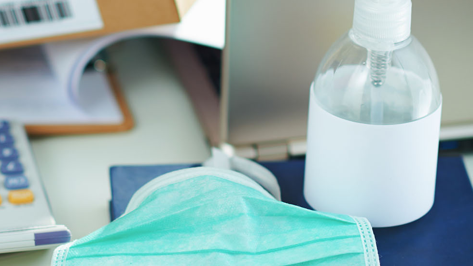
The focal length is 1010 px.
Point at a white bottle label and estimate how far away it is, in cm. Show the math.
Position in the image: (371, 167)
Endpoints: (306, 157), (435, 176)
Apparent span = sqrt((435 - 306)**2 + (176 - 157)**2) = 130 px
Actual span ~ 7.1 cm
Depth = focal length * actual span / apparent span = 1010 * 7.1 / 130 = 55.2 cm
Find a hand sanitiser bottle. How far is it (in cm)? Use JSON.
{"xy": [377, 106], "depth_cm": 54.9}
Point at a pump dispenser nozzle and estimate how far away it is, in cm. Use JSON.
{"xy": [389, 6], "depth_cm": 51.8}
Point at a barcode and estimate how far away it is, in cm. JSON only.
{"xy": [30, 11], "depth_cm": 67.5}
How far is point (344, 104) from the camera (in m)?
0.552
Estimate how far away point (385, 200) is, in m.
0.552
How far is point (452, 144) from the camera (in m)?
0.660
